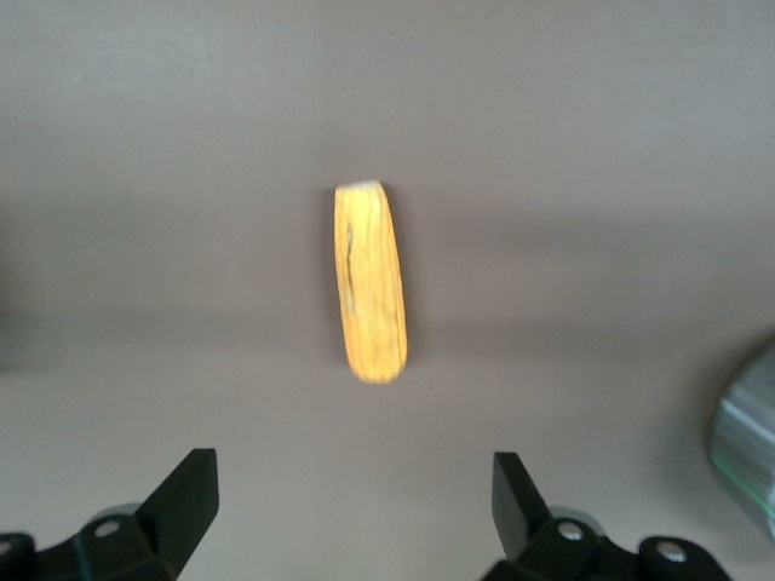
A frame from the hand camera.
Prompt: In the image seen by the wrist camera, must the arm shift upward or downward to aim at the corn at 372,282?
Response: Up.

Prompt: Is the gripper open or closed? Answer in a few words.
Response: It is open.

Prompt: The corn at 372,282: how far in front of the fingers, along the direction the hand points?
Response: About 18.9 cm.

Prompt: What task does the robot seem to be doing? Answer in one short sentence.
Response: It seems to be getting ready to pick up the yellow object in front of it.

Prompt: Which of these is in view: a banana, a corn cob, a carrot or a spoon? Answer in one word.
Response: corn

